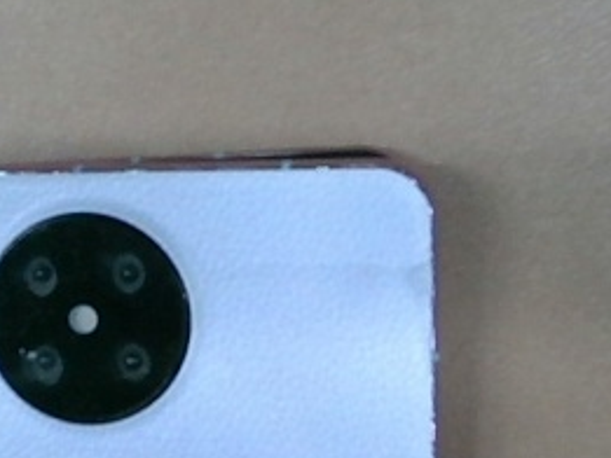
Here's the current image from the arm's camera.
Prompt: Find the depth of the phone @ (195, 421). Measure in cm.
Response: 13.3 centimeters

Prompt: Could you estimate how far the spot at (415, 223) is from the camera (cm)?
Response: 12.9 centimeters

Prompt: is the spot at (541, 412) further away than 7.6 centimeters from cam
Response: yes

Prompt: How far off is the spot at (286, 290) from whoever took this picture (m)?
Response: 0.130 meters

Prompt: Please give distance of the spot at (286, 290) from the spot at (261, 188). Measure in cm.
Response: 1.5 centimeters

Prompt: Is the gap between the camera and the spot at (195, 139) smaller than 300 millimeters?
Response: yes

